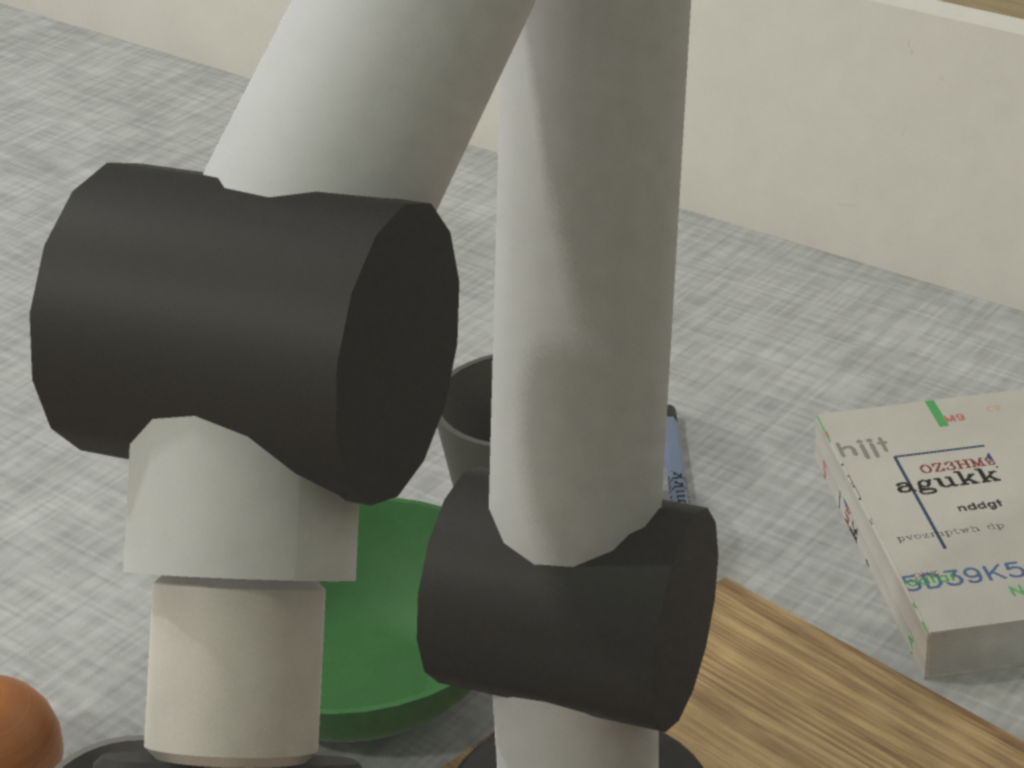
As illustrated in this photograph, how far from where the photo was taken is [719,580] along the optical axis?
1044mm

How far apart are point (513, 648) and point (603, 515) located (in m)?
0.06

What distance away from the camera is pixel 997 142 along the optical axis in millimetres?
1214

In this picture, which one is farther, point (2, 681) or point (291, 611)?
point (2, 681)

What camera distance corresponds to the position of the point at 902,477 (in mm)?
1067

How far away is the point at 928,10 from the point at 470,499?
54.5 centimetres

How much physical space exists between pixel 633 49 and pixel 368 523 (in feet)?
1.28

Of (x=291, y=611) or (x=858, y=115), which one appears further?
(x=858, y=115)

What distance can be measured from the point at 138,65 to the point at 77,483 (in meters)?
0.57

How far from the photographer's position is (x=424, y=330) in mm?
602

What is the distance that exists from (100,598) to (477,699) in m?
0.21

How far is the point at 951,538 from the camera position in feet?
3.35

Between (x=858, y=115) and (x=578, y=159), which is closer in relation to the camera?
(x=578, y=159)

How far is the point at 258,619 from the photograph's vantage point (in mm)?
575

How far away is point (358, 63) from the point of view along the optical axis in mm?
594

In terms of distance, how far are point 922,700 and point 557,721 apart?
0.23 m

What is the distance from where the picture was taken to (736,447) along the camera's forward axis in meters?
1.15

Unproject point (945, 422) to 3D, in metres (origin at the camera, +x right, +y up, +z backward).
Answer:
(0.227, -0.020, -1.108)

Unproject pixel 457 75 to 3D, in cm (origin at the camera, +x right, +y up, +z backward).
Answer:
(-1.6, 8.9, -60.7)

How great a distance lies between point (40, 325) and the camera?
0.58 m

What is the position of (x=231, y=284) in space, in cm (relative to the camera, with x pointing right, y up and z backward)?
(-7.4, 2.6, -56.0)

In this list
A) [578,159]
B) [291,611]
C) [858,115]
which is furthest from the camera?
[858,115]

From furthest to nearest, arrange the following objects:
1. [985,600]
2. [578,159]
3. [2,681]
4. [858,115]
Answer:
[858,115]
[985,600]
[2,681]
[578,159]
